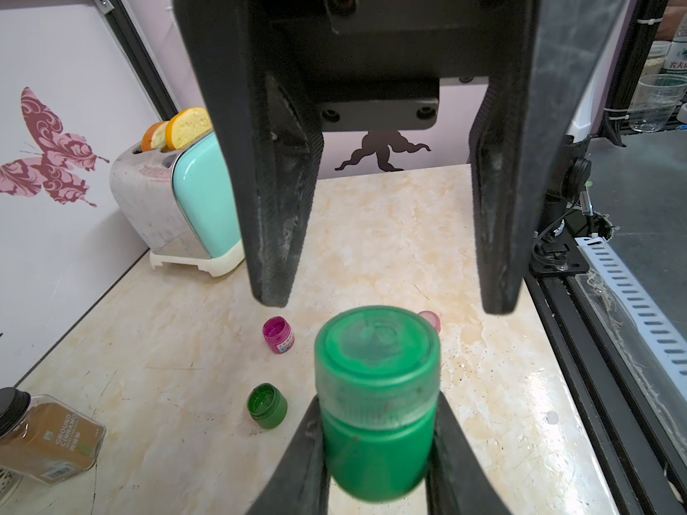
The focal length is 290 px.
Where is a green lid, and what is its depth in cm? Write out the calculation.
Location: (377, 352)
Endpoints: (315, 368), (439, 368)
Span in pixels = 439 - 315 = 124 px
Real span: about 3.0 cm
Distance from the camera = focal length * real span / span in pixels = 290 * 3.0 / 124 = 7.0 cm
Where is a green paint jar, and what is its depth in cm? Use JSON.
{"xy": [377, 445], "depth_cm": 6.6}
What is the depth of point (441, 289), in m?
0.412
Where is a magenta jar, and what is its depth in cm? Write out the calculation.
Location: (278, 333)
Endpoints: (268, 320), (288, 349)
Span in pixels = sqrt((288 - 268)^2 + (349 - 320)^2) = 35 px
Real span: about 4.3 cm
Distance from the camera = focal length * real span / span in pixels = 290 * 4.3 / 35 = 35.6 cm
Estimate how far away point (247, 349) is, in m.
0.386
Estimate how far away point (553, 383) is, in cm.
29.8
